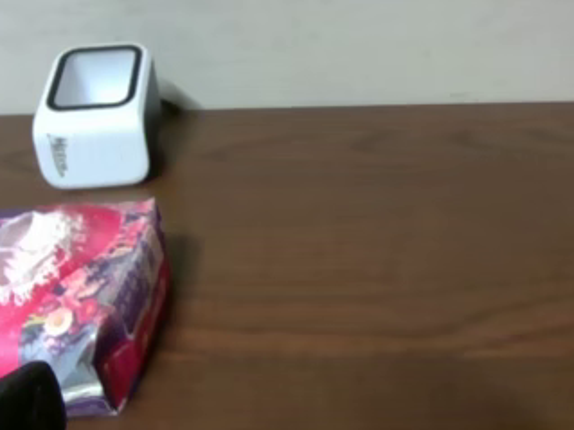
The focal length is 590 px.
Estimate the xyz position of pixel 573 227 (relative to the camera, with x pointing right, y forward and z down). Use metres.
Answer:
(0.201, 0.393, 0.009)

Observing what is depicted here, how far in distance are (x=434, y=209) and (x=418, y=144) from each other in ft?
0.353

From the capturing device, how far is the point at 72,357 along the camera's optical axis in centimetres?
27.6

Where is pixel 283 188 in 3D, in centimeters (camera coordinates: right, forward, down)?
(-0.2, 47.4, -2.2)

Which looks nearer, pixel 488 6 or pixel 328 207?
pixel 328 207

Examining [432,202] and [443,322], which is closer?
[443,322]

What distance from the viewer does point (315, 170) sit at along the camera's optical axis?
49.5 centimetres

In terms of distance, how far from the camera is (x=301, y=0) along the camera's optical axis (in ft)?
1.802

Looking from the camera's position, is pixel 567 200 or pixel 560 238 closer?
pixel 560 238

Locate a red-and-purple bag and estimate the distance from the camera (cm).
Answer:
(17, 306), 29.1 cm

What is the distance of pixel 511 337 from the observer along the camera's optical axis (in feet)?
1.033

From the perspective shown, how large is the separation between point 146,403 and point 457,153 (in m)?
0.325

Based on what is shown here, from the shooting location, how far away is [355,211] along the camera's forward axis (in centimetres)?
43.6

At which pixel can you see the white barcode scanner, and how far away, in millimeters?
(98, 112), 476 millimeters

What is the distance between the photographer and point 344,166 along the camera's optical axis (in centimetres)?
49.4

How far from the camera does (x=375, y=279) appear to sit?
36.8 cm

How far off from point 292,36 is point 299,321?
32.7cm

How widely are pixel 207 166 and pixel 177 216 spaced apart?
0.078 m

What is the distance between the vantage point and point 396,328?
331 millimetres
